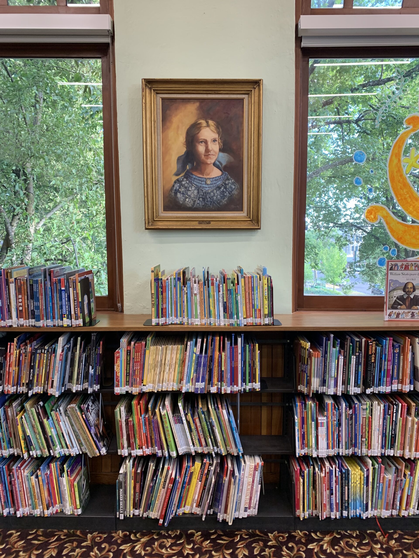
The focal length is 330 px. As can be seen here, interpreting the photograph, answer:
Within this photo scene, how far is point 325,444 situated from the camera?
1.78 metres

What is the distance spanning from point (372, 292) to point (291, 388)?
857 mm

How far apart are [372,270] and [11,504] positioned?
2.52 metres

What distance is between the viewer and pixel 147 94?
1.90 metres

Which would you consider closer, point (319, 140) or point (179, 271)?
point (179, 271)

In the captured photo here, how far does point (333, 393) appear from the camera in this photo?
1.76 metres

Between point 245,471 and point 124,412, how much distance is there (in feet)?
2.34

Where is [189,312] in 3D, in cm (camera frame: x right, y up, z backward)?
(-10, -17, -173)

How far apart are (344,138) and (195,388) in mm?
1755

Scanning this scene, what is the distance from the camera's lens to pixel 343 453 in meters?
1.78

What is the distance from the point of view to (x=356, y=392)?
175cm

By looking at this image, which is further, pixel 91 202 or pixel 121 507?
pixel 91 202

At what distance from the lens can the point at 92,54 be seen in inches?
79.7

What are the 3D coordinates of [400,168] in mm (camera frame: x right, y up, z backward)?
(1196, 694, -2086)

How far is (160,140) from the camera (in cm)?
194

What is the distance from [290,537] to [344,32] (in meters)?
2.80

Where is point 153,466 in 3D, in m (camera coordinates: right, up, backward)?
(-0.30, -1.01, -1.80)

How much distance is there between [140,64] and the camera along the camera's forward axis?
1910mm

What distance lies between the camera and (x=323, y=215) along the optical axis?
2.13 meters

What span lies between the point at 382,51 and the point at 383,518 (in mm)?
2714
